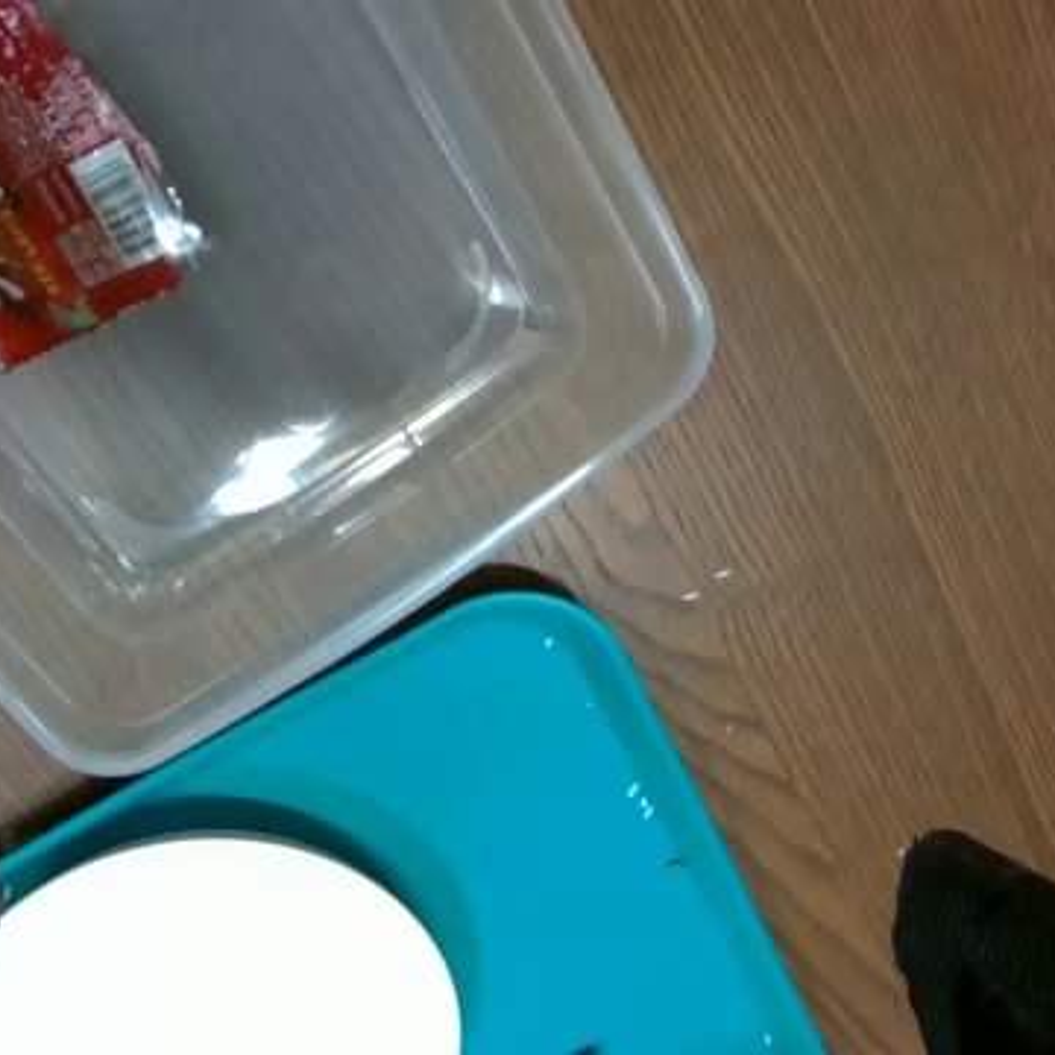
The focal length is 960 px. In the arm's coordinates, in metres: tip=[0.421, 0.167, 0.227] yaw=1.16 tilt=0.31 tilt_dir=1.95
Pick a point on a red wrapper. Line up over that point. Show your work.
Red wrapper: pixel (71, 253)
Going straight down, the gripper lands at: (294, 466)
Error right in the image ≈ -0.061 m
Error up in the image ≈ 0.066 m
Image right, in the arm's axes = (cos(yaw), sin(yaw)) = (cos(1.16), sin(1.16)) = (0.399, 0.917)
Image up, in the arm's axes = (-sin(yaw), cos(yaw)) = (-0.917, 0.399)
Move = error right · image right + error up · image up = -0.061 · (0.399, 0.917) + 0.066 · (-0.917, 0.399) = (-0.085, -0.030) m
Goal = tip + move = (0.421, 0.167) + (-0.085, -0.030) = (0.336, 0.137) m
Distance to move = √((-0.085)² + (-0.030)²) = 0.090 m
Lined up before moving (within 0.02 m)? 0.090 ≥ 0.02, so no
